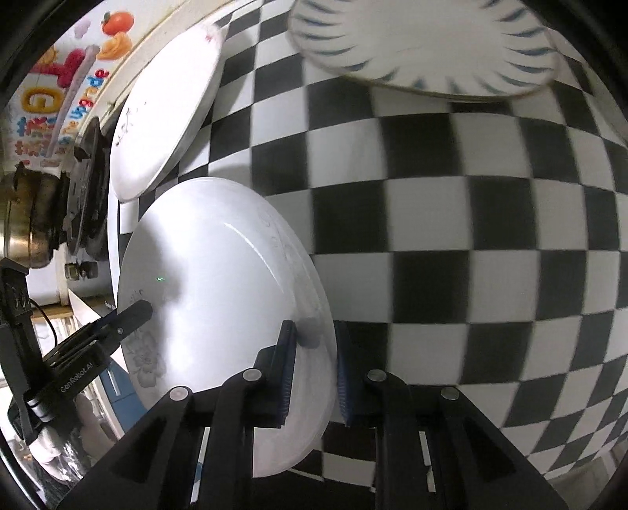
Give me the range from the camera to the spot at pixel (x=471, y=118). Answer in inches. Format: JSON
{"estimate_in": 3.7}
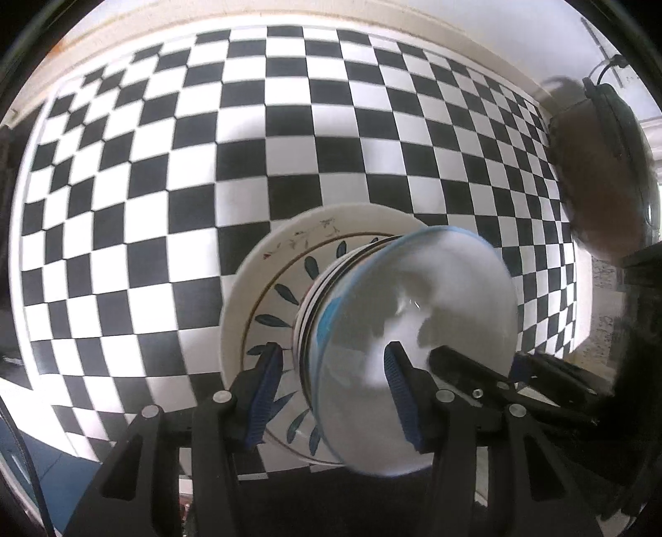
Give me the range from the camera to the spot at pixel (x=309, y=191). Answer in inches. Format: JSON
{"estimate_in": 8.1}
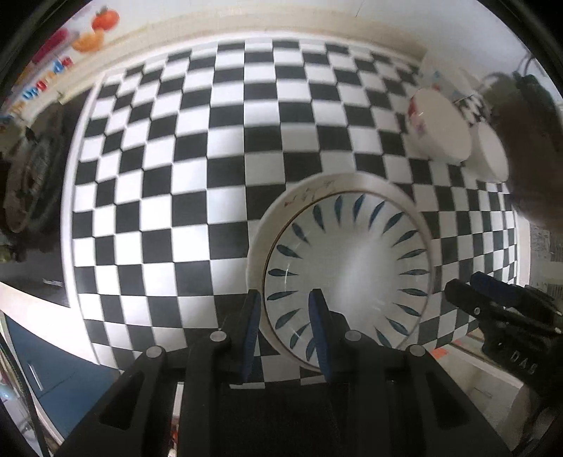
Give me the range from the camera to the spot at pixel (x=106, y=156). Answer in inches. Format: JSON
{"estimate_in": 7.6}
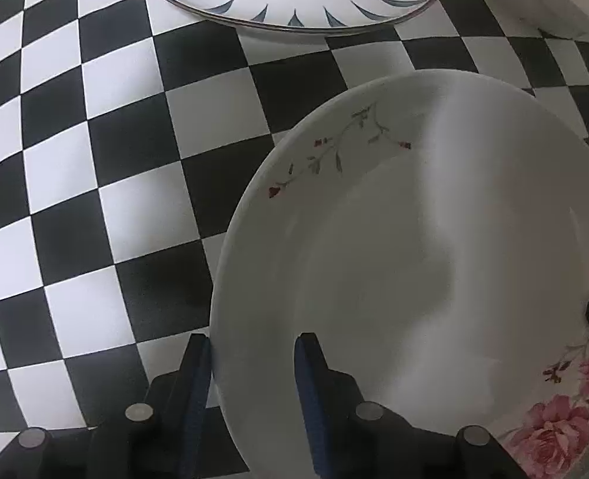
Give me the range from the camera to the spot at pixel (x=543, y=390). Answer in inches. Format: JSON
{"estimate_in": 5.5}
